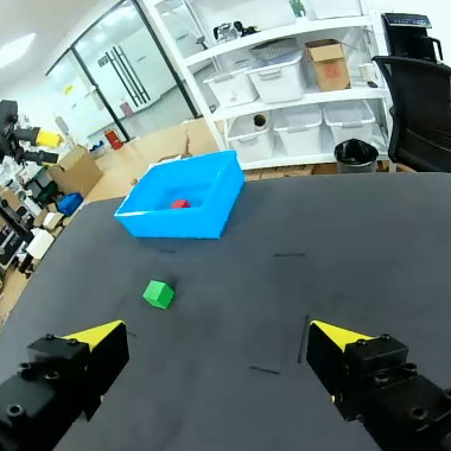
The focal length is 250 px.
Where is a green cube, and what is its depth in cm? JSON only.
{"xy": [157, 296], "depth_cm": 34.4}
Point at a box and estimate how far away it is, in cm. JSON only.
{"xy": [207, 220], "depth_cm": 38.6}
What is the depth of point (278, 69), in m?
1.048
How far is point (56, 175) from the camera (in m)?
2.696
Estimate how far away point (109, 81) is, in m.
3.092
